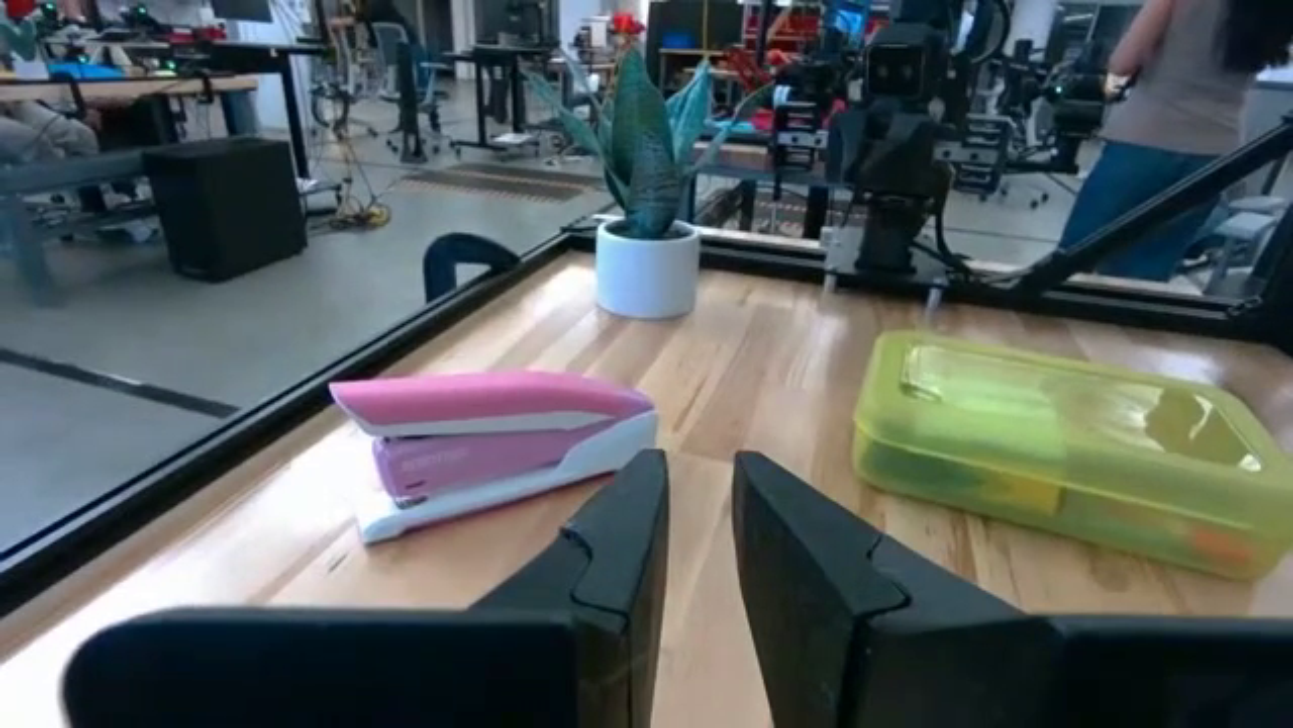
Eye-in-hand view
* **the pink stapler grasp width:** 6.8 centimetres
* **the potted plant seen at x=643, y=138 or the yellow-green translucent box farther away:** the potted plant
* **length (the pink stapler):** 15.0 centimetres
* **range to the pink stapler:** 33.1 centimetres
